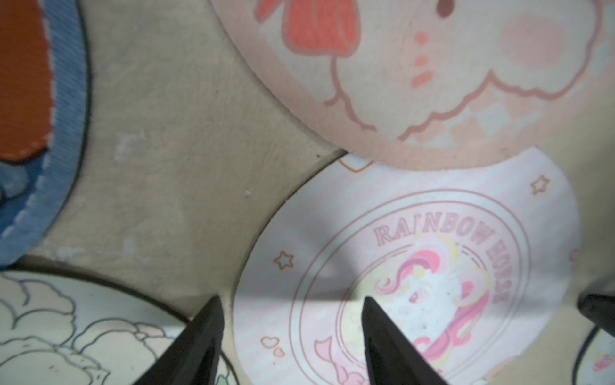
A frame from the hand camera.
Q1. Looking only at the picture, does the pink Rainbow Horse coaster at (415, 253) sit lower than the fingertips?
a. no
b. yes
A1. a. no

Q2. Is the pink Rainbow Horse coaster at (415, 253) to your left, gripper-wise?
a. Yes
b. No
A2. b. No

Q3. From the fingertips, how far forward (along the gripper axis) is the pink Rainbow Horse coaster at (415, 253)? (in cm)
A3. 1.4 centimetres

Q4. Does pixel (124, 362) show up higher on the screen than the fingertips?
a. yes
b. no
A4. b. no

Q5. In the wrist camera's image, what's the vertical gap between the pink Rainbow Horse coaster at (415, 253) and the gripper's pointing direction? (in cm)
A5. 1.8 centimetres up

